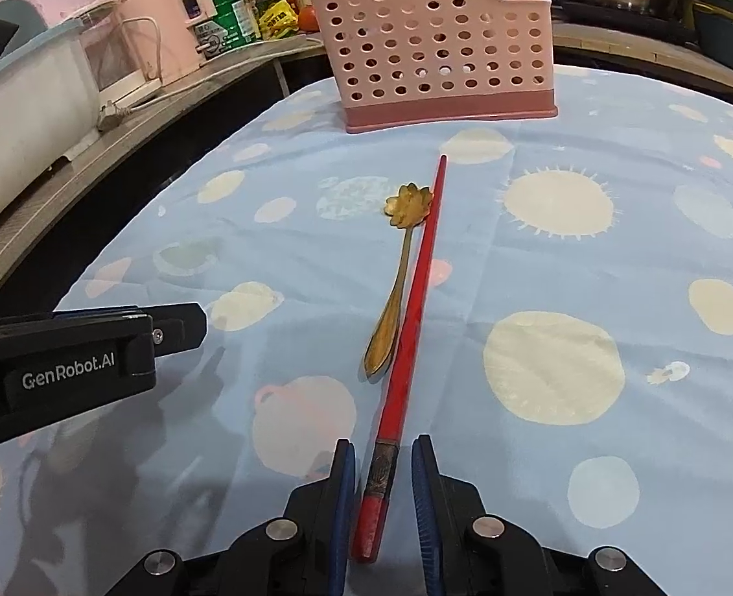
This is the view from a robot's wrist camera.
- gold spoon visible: Yes
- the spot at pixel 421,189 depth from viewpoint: 217 millimeters
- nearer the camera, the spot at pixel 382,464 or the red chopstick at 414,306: The spot at pixel 382,464
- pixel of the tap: Tap not found
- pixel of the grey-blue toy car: Grey-blue toy car not visible
